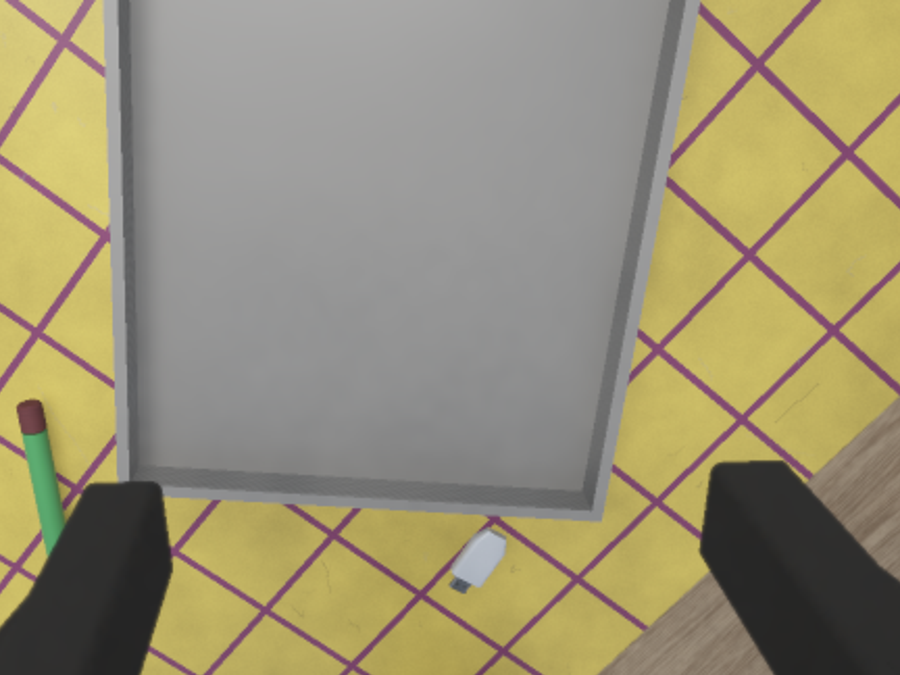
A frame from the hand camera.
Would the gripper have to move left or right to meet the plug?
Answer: right
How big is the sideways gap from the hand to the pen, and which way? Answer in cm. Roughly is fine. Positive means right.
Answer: -13
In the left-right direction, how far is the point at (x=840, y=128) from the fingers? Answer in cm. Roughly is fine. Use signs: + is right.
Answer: 16
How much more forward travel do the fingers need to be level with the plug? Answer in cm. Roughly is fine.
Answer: 21
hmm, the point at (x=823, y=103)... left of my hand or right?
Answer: right
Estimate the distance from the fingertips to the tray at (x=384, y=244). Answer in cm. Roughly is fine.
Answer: 22
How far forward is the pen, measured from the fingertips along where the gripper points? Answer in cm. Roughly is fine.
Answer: 21
